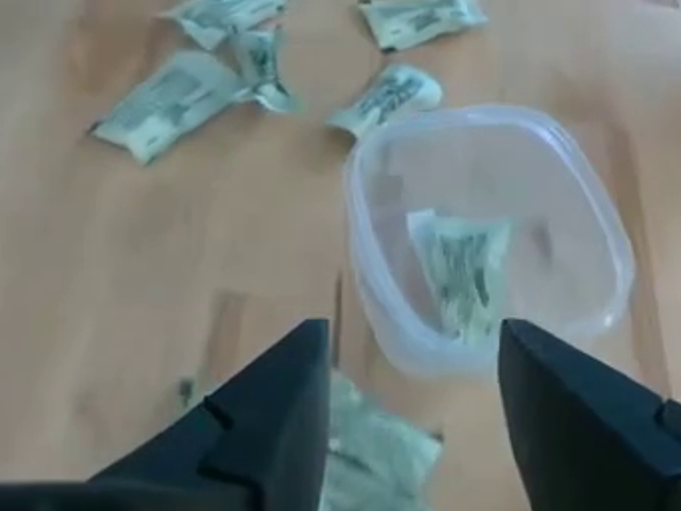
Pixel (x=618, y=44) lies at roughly 13.0 inches from the camera.
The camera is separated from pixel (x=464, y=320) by 9.5 inches.
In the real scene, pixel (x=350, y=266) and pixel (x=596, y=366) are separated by 6.6 inches, point to point.
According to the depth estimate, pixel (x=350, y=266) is 9.8 inches from the camera.
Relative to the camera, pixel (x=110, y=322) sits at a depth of 8.9 inches.
